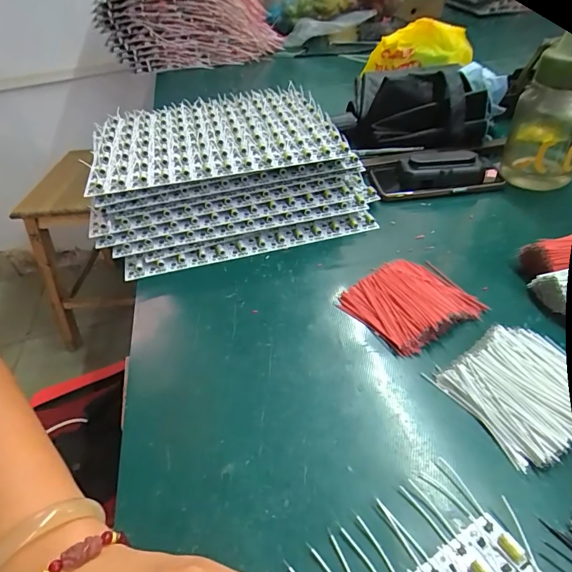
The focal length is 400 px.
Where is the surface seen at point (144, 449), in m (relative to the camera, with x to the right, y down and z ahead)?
(-0.101, 0.117, 0.289)

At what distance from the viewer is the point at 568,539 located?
235mm

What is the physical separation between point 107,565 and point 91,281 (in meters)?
1.605

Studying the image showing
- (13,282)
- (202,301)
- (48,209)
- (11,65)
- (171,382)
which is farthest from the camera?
(13,282)

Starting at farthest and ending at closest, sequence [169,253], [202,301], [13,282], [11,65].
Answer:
[13,282] > [11,65] > [169,253] > [202,301]

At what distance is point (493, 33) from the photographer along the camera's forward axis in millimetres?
854

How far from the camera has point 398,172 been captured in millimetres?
532

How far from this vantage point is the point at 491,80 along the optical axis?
1.888 ft

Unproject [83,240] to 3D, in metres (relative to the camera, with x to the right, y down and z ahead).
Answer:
(-0.786, -0.177, 1.576)

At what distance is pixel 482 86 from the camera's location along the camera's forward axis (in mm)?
569

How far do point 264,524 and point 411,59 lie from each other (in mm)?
768

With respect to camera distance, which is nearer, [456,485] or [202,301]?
[456,485]

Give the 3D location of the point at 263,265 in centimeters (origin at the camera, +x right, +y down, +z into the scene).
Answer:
(-2.4, -2.2, 43.5)

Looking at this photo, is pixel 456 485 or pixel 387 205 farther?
pixel 387 205

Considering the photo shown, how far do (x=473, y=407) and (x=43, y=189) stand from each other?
1049 millimetres

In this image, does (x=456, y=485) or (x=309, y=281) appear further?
(x=309, y=281)

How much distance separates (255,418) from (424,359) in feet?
0.481

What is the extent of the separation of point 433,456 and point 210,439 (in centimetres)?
15.5

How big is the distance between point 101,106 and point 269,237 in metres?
0.991

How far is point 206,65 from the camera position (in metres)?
1.002

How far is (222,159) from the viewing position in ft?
1.534

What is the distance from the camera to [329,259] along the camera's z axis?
0.442 meters

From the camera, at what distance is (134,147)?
1.634 feet
